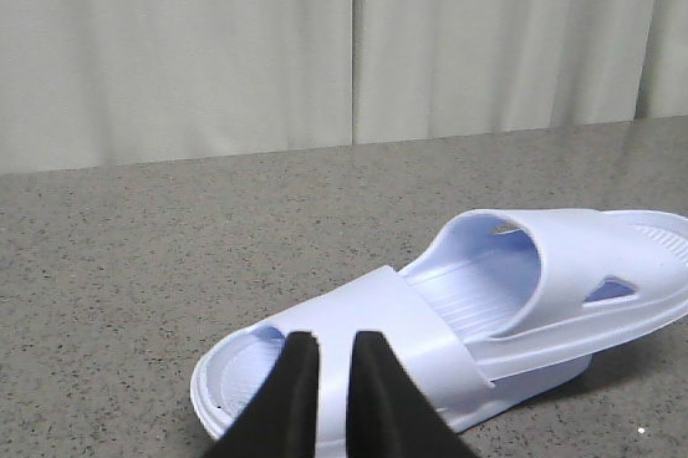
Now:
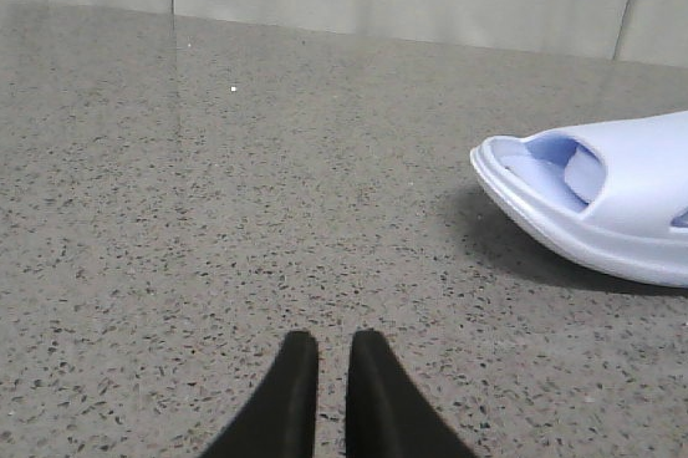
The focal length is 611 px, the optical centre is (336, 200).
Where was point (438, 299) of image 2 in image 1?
out of view
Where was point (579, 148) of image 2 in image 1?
hidden
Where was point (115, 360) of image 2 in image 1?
out of view
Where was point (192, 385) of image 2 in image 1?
out of view
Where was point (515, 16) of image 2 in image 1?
[257, 122]
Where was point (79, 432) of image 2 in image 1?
out of view
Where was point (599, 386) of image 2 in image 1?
out of view
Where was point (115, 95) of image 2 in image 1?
out of view
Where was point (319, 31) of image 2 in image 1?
[58, 172]
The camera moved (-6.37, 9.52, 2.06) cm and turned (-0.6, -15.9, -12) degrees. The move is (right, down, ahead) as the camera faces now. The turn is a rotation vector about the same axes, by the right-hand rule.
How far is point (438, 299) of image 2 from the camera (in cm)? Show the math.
In image 1: out of view, so can't triangulate
Depth by eye ≈ 24.5 cm
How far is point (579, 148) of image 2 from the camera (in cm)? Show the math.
In image 1: hidden, so can't triangulate
Depth by eye ≈ 27.7 cm
